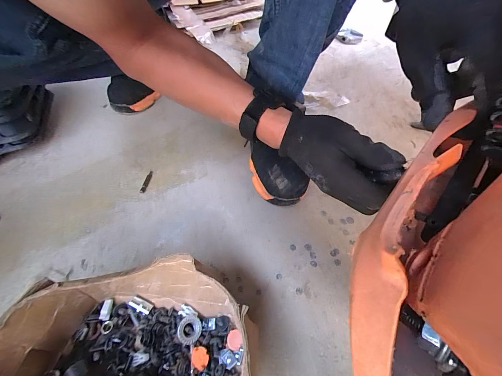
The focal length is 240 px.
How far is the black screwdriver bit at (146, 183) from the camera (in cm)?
41.2
